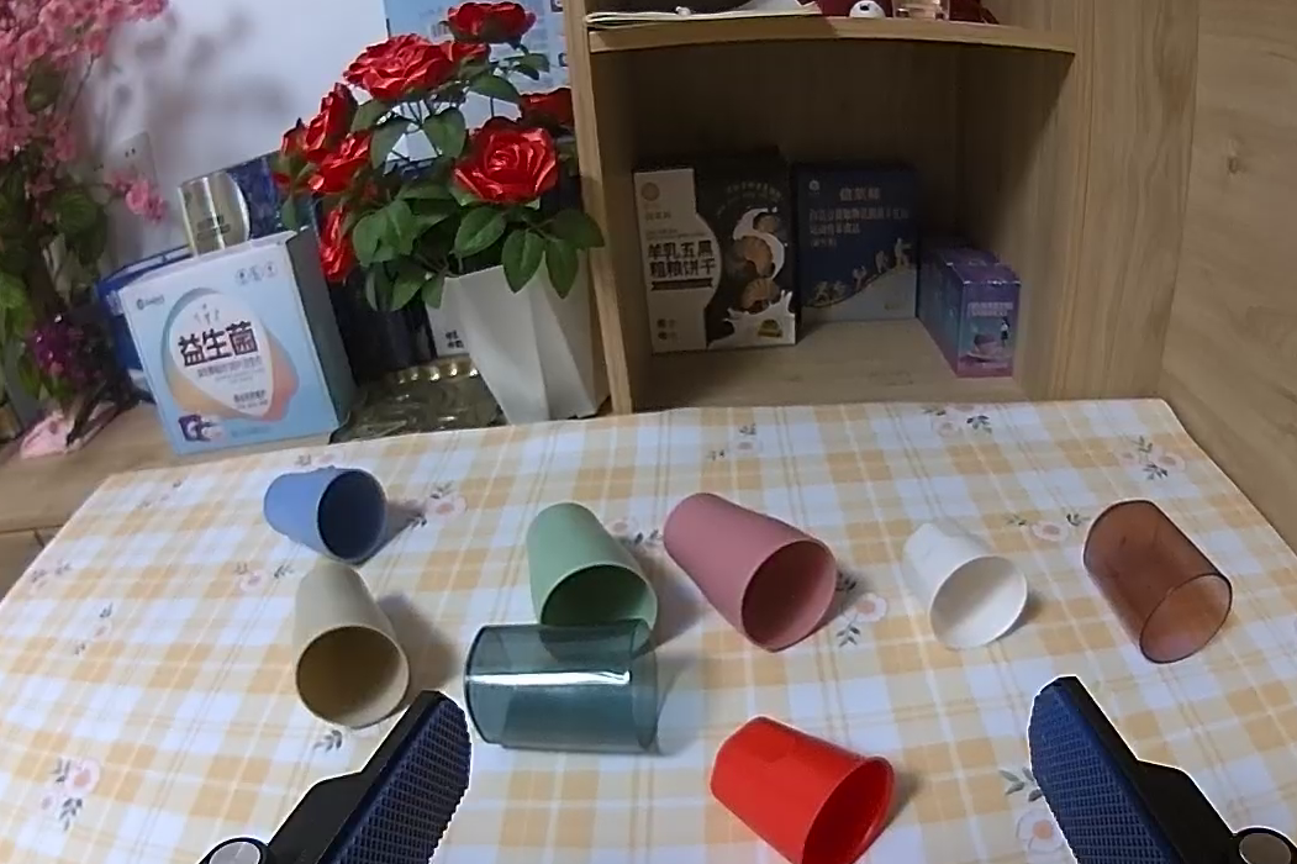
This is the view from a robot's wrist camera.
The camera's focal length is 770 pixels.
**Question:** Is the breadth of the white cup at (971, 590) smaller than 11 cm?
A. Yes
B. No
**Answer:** A

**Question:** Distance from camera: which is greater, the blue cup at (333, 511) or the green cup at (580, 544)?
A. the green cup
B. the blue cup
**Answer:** B

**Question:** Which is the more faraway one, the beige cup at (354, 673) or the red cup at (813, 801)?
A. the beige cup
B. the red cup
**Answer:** A

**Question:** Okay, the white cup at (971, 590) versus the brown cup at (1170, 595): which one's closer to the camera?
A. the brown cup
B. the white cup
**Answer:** A

